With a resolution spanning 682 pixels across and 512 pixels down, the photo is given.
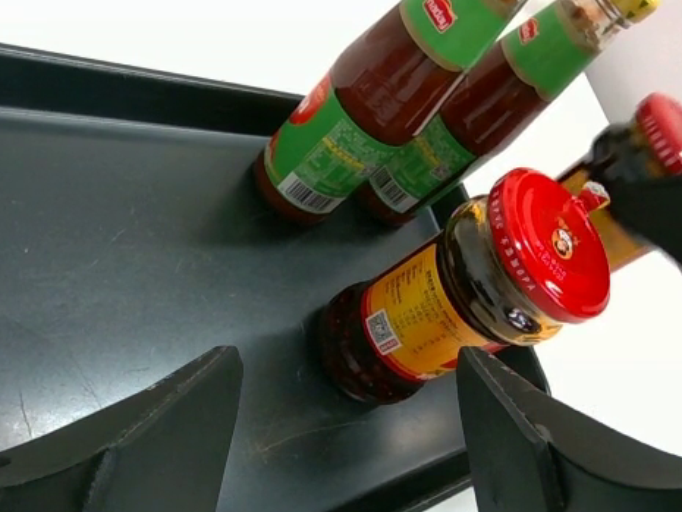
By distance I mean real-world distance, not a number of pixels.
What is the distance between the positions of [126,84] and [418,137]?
0.15 m

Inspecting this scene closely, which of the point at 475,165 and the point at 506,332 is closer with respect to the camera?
the point at 506,332

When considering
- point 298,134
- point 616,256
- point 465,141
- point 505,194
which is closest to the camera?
point 505,194

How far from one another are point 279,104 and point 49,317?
0.571ft

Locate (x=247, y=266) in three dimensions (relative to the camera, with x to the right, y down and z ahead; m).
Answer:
(-0.048, 0.006, 0.297)

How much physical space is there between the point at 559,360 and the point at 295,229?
0.23m

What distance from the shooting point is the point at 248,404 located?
0.26m

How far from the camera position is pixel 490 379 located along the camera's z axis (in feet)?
0.37

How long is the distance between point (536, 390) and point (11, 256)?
21.3 centimetres

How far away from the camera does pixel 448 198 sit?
0.41m

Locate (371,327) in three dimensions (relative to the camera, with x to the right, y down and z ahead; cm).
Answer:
(1.4, 3.2, 25.6)

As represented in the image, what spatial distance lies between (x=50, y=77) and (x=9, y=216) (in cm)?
6.6

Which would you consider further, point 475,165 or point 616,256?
point 475,165

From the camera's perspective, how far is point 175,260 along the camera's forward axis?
10.83 inches

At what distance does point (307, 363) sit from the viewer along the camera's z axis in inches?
11.43

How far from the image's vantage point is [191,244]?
28.4cm

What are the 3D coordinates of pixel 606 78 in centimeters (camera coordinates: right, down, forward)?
(37.3, -24.9, 80.2)

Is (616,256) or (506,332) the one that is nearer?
(506,332)

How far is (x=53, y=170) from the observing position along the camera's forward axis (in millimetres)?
260

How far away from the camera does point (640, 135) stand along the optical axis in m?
0.25

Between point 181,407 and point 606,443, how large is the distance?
73mm

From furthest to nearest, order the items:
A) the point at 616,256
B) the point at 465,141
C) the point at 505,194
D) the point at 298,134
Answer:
the point at 465,141, the point at 298,134, the point at 616,256, the point at 505,194

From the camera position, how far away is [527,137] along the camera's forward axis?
0.56m
